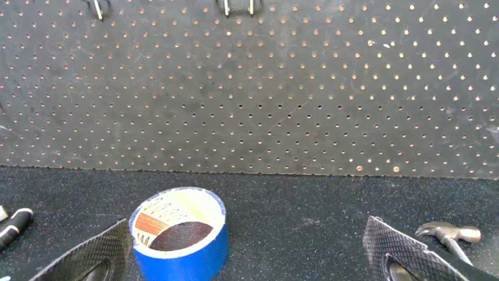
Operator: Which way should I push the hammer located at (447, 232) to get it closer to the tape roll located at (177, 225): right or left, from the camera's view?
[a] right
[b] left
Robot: b
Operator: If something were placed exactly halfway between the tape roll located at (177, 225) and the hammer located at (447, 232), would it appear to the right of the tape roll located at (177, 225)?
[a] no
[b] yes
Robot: b
